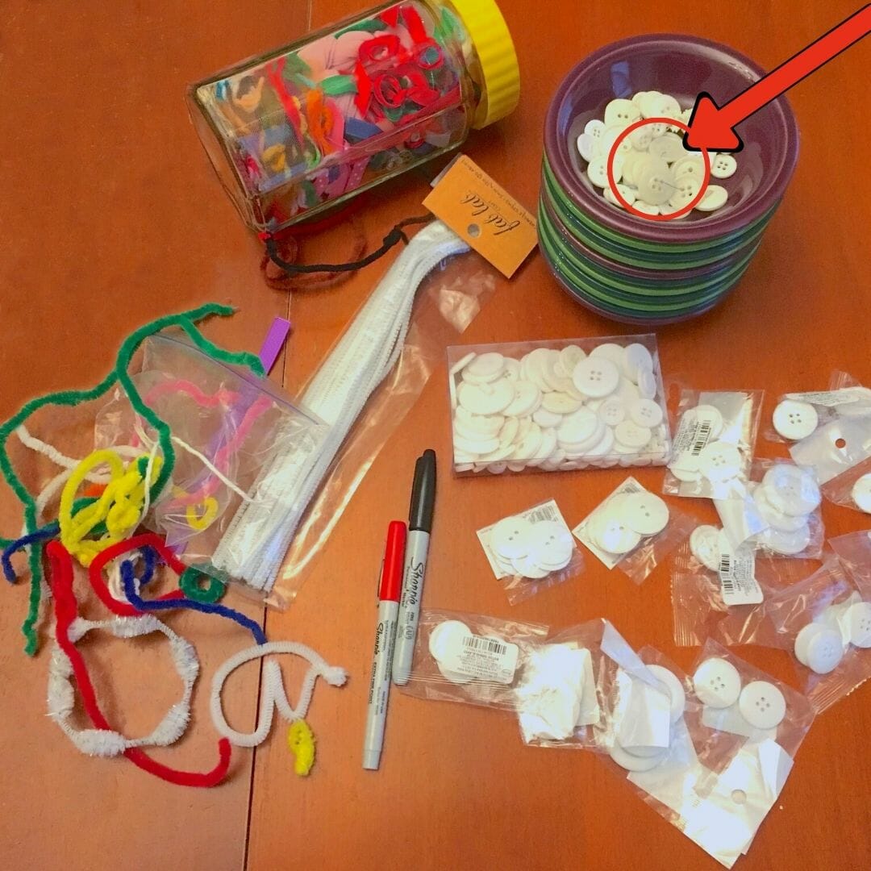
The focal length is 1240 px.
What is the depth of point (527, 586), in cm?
68.7
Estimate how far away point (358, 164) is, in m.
0.720
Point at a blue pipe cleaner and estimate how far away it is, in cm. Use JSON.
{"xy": [182, 602], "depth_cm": 66.8}
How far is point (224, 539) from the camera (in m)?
0.683
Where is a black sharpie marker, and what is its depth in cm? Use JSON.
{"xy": [414, 564], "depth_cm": 68.1}
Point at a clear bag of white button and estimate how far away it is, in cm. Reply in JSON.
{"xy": [557, 406], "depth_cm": 70.4}
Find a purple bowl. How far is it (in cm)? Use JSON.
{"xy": [684, 85], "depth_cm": 68.9}
